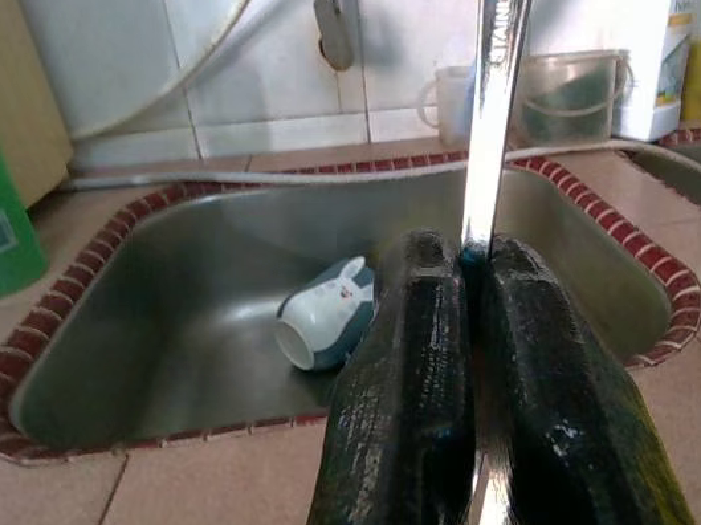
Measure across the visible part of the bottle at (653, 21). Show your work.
True size ≈ 7.8 cm
Edge pixels: (618, 17), (694, 26)
Size in the image = √((694 - 618)² + (26 - 17)²) = 77 px
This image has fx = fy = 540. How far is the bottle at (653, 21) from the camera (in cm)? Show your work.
Distance = focal length × true size / size in the image = 540 × 7.8 / 77 = 54.7 cm
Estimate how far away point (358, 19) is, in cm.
55.5
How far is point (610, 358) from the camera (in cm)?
6.7
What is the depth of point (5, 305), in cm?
34.1
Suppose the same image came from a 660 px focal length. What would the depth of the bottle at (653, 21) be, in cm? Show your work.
Distance = focal length × true size / size in the image = 660 × 7.8 / 77 = 66.9 cm
